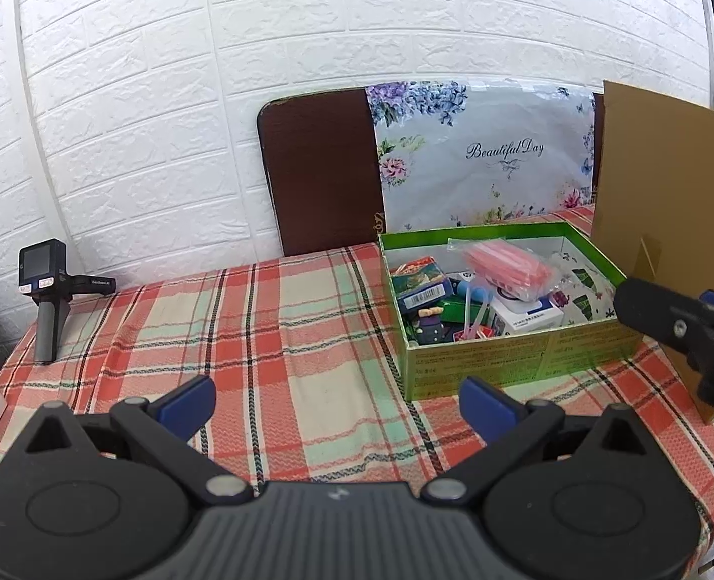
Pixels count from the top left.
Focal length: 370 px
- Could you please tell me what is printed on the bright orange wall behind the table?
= The wall is actually white with a brick pattern, and no print is visible on it.
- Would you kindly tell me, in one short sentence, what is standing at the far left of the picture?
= It is a dark handheld device with a small screen and a grey handle.
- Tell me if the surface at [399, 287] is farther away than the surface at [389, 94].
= no
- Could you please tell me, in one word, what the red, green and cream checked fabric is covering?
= Table
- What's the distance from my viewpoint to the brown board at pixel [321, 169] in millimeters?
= 543
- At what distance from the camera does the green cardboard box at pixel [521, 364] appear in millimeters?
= 314
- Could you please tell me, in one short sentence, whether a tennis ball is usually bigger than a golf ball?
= Yes, a tennis ball is bigger than a golf ball.
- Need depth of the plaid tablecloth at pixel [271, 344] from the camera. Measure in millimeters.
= 413
